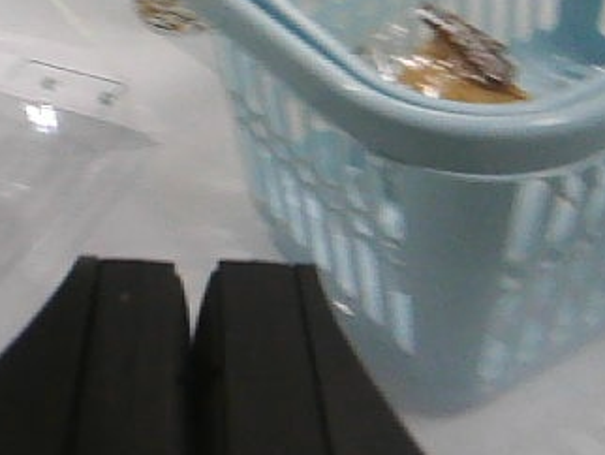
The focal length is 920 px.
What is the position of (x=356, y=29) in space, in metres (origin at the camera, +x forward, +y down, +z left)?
(0.504, -0.109, -0.030)

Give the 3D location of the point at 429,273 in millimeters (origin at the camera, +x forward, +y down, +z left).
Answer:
(364, 17, -48)

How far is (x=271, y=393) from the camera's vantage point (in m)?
0.089

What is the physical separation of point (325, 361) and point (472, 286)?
0.273 m

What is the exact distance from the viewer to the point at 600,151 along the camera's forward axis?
0.961ft

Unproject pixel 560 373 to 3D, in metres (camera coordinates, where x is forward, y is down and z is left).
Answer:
(0.451, 0.065, -0.117)

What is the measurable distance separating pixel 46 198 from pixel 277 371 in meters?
0.471

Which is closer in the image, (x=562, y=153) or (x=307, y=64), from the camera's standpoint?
(x=562, y=153)

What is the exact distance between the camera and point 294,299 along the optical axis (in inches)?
4.15

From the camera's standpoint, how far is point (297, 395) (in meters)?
0.090

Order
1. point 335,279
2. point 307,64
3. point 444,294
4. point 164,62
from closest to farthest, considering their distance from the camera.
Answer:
point 307,64, point 444,294, point 335,279, point 164,62

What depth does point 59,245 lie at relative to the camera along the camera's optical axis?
511mm

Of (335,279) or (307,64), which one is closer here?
(307,64)

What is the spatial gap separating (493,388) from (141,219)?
210 mm

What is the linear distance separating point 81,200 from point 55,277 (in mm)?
60

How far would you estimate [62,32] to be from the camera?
2.184ft

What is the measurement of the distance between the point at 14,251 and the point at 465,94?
0.854ft

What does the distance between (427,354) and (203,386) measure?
322mm

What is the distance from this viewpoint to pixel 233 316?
0.330 feet

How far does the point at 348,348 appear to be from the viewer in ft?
0.324

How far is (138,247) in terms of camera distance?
1.669 feet

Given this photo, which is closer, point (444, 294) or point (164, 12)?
point (444, 294)

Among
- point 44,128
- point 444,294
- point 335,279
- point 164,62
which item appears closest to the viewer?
point 444,294
